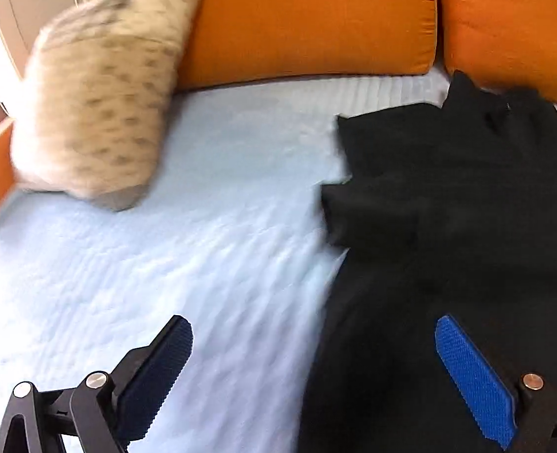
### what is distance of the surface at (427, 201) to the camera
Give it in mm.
253

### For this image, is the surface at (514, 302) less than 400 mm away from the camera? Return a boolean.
true

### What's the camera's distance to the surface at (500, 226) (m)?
0.235

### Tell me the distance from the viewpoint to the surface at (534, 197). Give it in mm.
243

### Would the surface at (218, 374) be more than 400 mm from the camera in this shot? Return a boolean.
false

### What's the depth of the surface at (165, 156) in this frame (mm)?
396

